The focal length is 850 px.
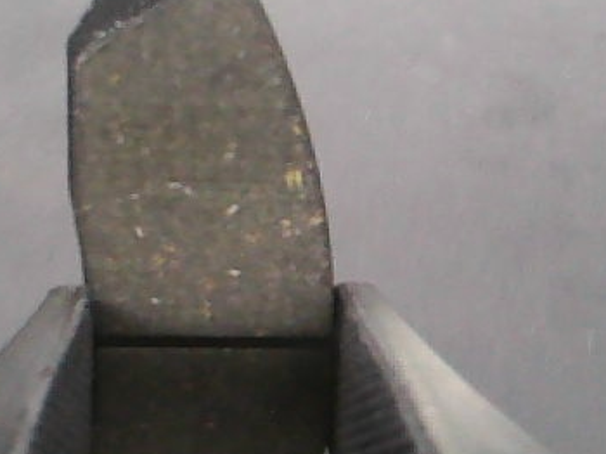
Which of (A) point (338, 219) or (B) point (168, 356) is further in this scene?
(A) point (338, 219)

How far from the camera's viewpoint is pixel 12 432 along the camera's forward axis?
0.086 m

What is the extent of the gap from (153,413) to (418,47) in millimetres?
493

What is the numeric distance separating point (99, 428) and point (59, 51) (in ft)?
1.623

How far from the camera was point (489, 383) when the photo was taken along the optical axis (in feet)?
1.297

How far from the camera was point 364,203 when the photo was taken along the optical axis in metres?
0.474

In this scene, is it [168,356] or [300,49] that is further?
[300,49]

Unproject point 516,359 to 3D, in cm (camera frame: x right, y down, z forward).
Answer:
(9.4, 5.8, 40.6)

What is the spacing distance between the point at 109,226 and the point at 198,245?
0.013 m

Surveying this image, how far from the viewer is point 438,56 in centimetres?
57.8

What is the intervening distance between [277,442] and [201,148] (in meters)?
0.047

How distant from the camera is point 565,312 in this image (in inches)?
16.77

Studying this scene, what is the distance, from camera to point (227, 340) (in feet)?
0.413

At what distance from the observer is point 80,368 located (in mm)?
114

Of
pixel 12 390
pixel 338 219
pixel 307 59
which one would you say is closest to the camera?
pixel 12 390

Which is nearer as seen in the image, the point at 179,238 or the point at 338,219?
the point at 179,238

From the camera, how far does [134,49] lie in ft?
0.367

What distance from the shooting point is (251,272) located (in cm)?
12.3

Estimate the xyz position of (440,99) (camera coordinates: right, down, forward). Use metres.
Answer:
(0.086, -0.080, 0.543)

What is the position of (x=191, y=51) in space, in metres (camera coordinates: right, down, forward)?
(-0.015, -0.024, 0.114)

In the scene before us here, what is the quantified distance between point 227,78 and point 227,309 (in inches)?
1.31

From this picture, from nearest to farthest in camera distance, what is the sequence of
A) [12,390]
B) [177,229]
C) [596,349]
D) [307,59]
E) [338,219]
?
[12,390] < [177,229] < [596,349] < [338,219] < [307,59]

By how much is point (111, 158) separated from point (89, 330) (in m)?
0.024
